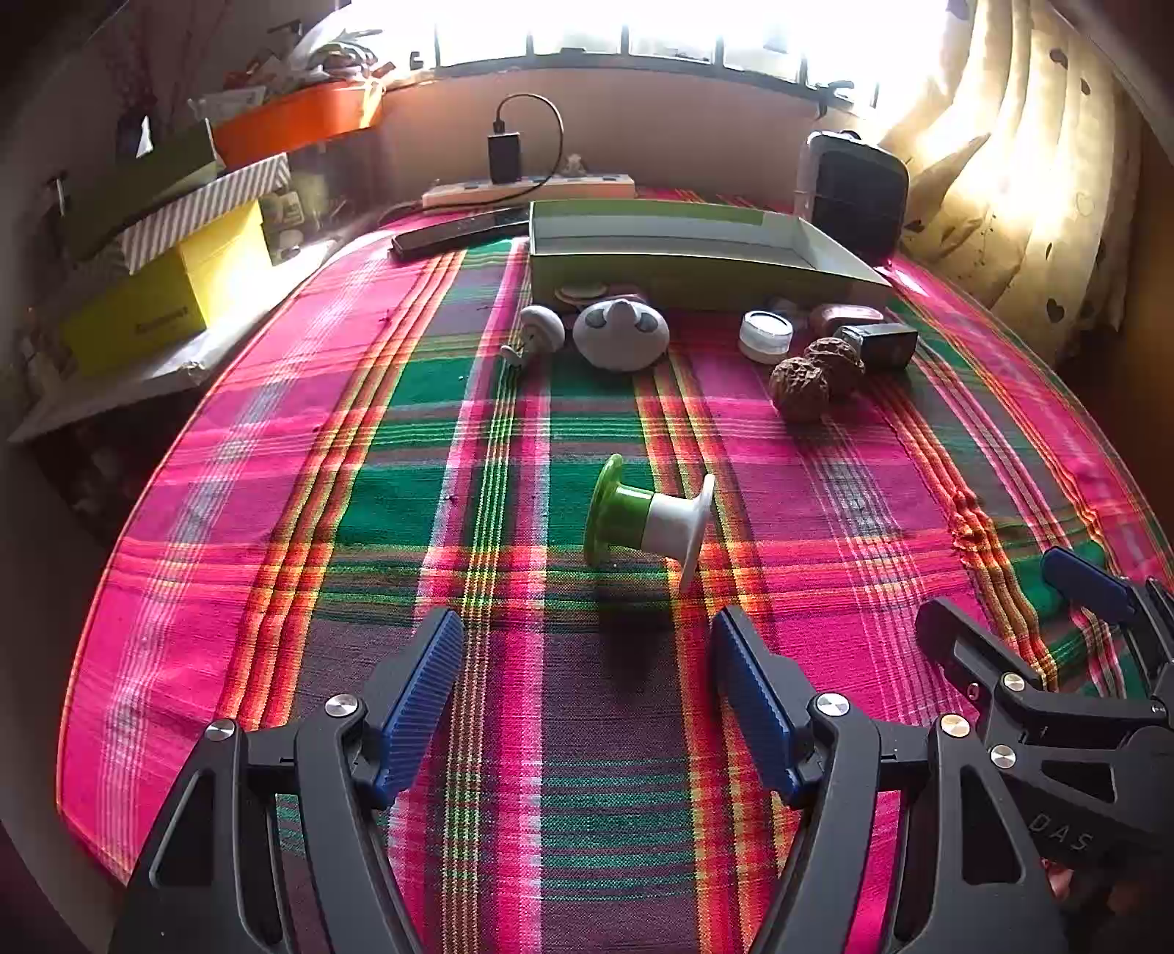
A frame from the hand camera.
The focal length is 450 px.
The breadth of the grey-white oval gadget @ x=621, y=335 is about 4.5 cm.
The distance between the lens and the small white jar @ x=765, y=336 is 20.1 cm.
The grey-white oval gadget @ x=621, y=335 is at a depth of 19.6 cm.
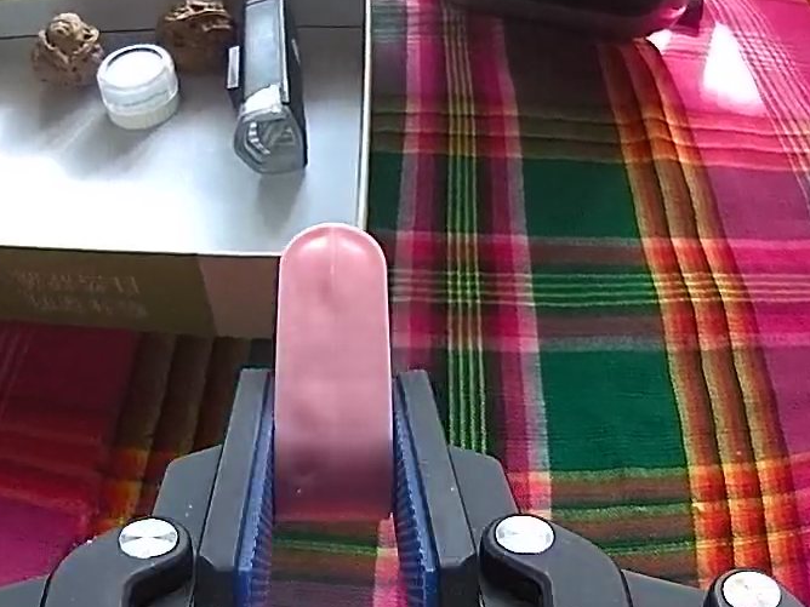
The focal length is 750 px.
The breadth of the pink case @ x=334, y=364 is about 1.7 cm.
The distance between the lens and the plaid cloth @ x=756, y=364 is 17.8 cm.
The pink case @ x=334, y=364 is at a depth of 11.0 cm.
